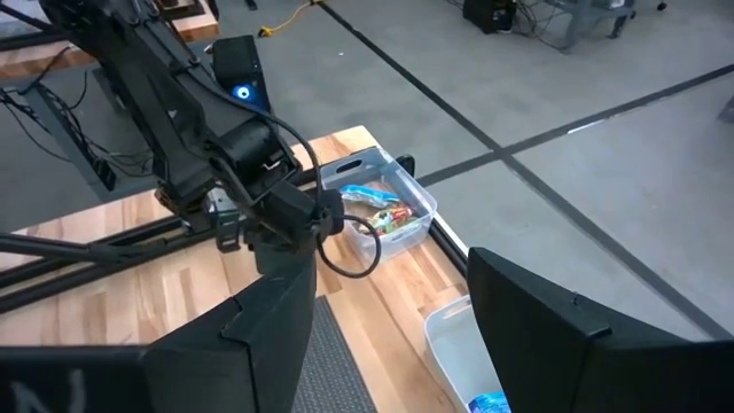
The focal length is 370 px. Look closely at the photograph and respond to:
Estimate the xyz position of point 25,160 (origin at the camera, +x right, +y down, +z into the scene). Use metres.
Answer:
(-2.009, -0.251, 2.189)

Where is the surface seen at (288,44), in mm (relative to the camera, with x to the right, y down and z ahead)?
(-664, -1386, 3254)

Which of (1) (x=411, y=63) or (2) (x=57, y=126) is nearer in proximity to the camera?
(2) (x=57, y=126)

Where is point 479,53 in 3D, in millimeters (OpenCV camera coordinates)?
(946, -1219, 3037)

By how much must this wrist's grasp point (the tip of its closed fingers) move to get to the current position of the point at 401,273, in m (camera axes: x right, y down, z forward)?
(0.052, 0.099, 0.512)

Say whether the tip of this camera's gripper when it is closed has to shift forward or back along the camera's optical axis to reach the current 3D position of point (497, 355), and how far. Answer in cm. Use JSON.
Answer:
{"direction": "back", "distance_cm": 1.9}

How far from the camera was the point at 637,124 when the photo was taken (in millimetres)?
2314

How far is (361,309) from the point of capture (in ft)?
1.896

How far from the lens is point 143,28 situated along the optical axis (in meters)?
0.376

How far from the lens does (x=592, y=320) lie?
6.6cm

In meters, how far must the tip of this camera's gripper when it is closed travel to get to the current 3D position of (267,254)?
0.397

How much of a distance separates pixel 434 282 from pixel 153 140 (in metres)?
0.475

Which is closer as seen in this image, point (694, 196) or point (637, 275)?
point (637, 275)

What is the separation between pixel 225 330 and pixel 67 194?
248.3 centimetres

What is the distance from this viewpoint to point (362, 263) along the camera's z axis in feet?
2.088

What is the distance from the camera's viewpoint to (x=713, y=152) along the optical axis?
2.111 m

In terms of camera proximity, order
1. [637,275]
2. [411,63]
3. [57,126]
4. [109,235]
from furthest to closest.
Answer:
[411,63], [637,275], [57,126], [109,235]

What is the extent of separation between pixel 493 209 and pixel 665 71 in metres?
2.068

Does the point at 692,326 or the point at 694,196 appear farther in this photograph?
the point at 694,196

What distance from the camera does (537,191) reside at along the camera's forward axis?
194.0 cm

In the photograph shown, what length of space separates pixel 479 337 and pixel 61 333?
0.628 meters

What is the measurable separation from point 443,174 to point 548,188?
55.1cm

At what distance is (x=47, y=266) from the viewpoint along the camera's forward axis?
2.046 ft

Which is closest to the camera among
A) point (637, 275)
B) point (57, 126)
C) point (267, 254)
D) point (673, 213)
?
point (267, 254)

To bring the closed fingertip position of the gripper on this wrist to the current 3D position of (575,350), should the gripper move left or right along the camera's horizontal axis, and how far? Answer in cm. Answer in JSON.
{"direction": "right", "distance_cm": 2.5}

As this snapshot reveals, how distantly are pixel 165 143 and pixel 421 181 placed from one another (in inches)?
62.66

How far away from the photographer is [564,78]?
2726 millimetres
